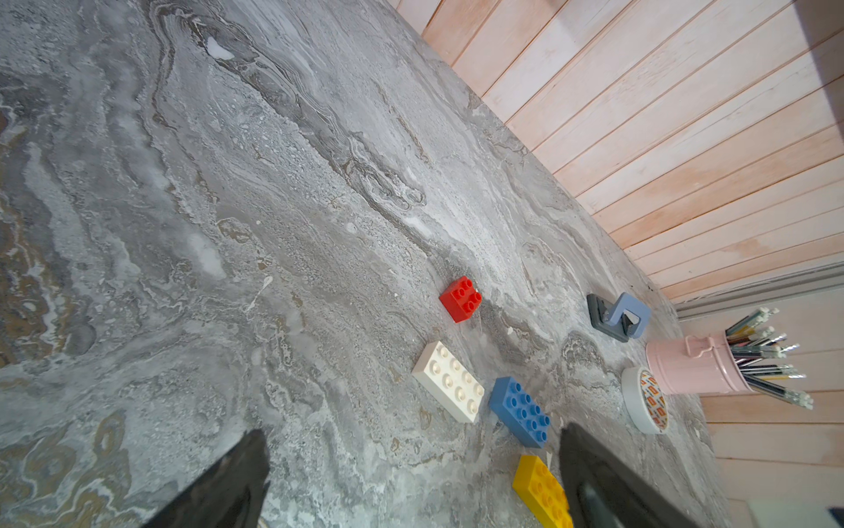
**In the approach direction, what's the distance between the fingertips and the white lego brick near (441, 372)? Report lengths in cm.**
12.5 cm

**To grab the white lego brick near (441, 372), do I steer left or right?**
right

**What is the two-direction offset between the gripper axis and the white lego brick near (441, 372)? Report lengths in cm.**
right by 2.3 cm, down by 9.8 cm

